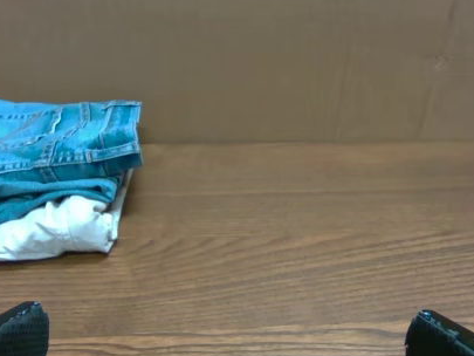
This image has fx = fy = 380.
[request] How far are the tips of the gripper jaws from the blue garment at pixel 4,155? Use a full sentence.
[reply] From the end effector fingertips to the blue garment it is 379 millimetres.
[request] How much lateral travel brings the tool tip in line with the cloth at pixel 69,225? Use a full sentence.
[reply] The TCP must translate sideways to align with the cloth at pixel 69,225, by 149 millimetres to the left.
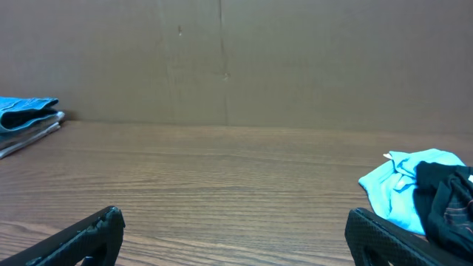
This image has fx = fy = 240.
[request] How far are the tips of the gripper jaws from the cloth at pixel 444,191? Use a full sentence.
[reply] From the end effector fingertips to the cloth at pixel 444,191 it is 383 millimetres.
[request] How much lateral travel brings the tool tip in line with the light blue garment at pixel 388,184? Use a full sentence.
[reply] The TCP must translate sideways to align with the light blue garment at pixel 388,184, by 255 millimetres to the right.
